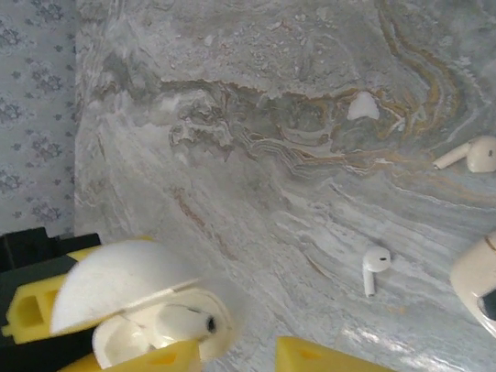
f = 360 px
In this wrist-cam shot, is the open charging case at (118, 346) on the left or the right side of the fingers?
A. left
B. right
A
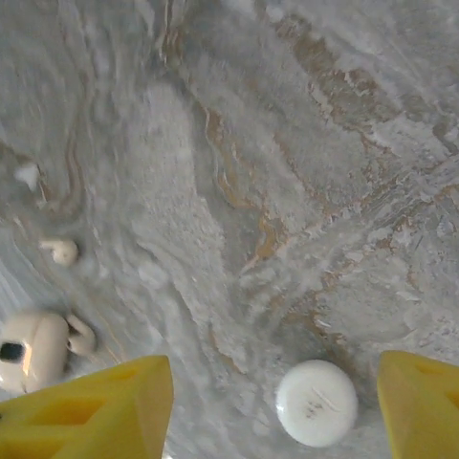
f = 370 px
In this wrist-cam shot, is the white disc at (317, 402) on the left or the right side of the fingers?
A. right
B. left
A
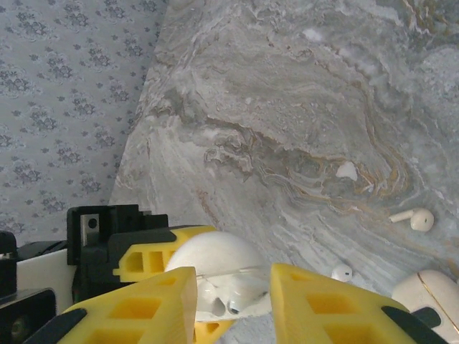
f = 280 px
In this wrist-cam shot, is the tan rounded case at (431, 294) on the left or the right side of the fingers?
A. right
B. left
A
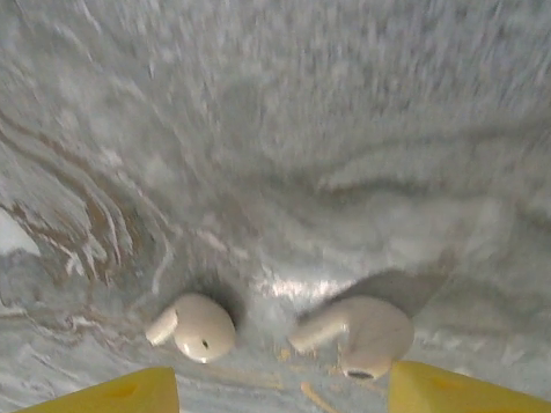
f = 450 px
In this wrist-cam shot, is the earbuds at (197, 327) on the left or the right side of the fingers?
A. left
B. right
A
